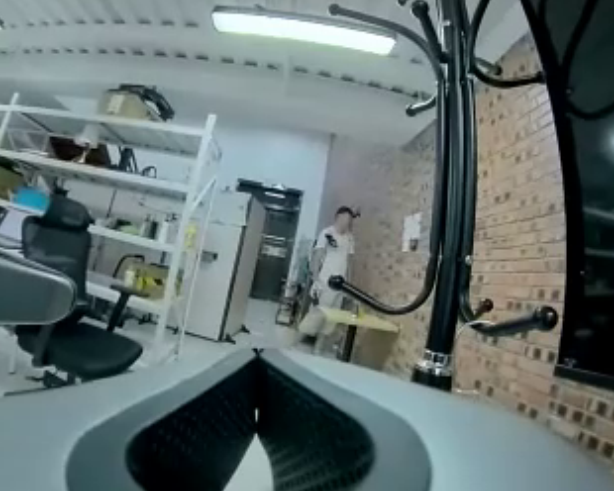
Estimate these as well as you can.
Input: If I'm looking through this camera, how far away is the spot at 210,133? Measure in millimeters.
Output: Approximately 1803 millimeters.
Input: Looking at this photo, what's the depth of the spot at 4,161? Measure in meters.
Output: About 1.771 meters.
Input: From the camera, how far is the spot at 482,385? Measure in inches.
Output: 52.0 inches, roughly.
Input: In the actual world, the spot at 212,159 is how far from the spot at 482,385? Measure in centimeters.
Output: That's roughly 222.6 centimeters.
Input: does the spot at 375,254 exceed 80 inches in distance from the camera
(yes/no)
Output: Yes.
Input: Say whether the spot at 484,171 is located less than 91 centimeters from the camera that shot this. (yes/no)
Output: No.
